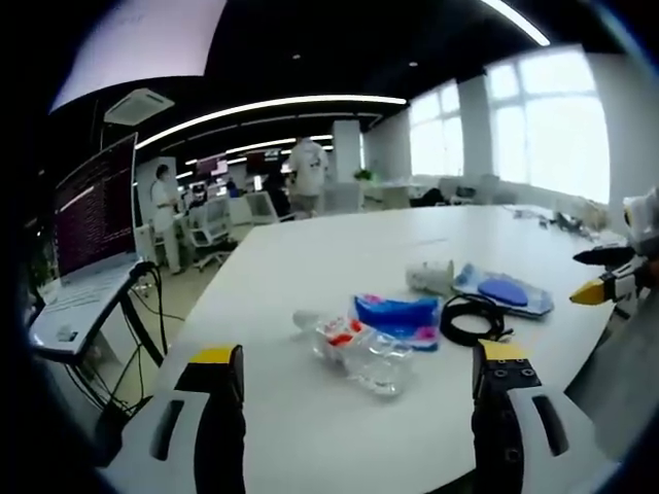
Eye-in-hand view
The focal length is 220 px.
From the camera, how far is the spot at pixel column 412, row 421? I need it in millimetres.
I'd estimate 169 mm.

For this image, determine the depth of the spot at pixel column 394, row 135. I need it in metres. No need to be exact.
4.95 m or so.

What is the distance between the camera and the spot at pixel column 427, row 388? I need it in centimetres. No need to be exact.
Roughly 21 cm.

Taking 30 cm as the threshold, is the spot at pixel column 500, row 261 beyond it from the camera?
Yes.

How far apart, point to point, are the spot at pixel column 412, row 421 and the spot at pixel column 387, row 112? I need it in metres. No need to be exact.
Roughly 6.23 m in a straight line.

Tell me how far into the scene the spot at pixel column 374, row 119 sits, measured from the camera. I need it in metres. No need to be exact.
It's 5.62 m away.

